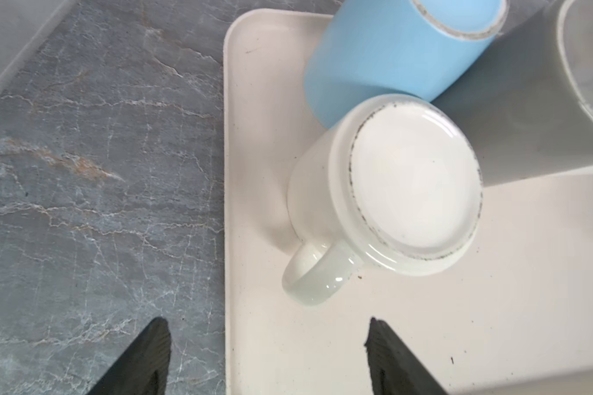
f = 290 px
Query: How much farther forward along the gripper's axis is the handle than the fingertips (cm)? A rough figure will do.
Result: About 4 cm.
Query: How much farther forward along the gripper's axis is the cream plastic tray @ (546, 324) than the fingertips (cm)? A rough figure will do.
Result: About 8 cm.
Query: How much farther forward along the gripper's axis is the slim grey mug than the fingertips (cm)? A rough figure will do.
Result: About 7 cm.
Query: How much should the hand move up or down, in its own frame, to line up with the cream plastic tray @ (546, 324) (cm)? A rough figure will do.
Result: Down: 11 cm.
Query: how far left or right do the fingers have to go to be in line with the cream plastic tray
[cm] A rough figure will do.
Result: Right: 21 cm.
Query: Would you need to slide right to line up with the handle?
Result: Yes.
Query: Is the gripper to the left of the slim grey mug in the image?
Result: Yes.
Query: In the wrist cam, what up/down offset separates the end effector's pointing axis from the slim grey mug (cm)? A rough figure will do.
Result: Up: 5 cm.
